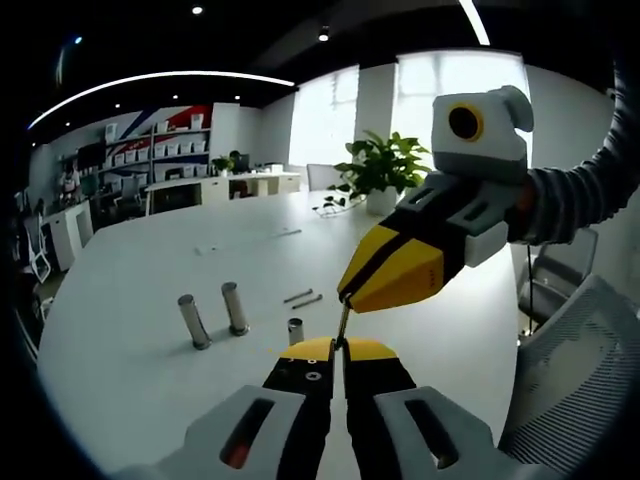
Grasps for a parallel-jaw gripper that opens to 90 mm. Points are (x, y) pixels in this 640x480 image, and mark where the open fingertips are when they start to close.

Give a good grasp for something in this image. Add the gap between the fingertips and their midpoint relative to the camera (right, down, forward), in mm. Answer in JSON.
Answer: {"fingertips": [[177, 327], [209, 316]], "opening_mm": 41, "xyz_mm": [-153, 84, 186]}

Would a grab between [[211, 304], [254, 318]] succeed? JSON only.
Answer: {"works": true}

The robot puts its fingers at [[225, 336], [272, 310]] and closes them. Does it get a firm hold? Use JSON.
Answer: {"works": false, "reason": "misses"}

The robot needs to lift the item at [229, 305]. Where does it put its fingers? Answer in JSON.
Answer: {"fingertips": [[217, 311], [250, 305]]}

